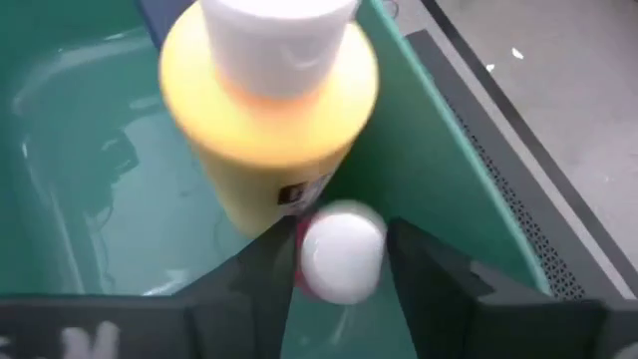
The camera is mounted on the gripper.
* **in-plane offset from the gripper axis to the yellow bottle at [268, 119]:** Left by 2.0 centimetres, up by 4.4 centimetres
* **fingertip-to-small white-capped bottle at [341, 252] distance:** 1.2 centimetres
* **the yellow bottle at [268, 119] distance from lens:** 6.7 centimetres
